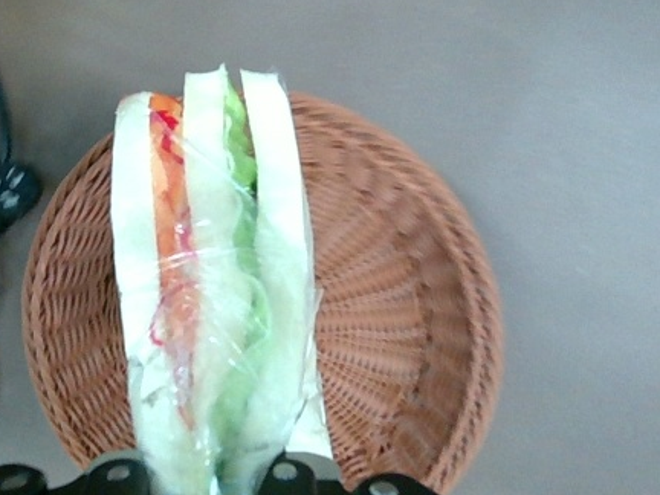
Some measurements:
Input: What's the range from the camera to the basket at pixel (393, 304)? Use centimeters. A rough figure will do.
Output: Approximately 38 cm
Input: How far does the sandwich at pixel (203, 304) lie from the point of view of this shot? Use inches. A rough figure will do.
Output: Approximately 5 in
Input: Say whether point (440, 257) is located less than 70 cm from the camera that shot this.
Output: Yep
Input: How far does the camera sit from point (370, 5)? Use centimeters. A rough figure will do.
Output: Approximately 36 cm
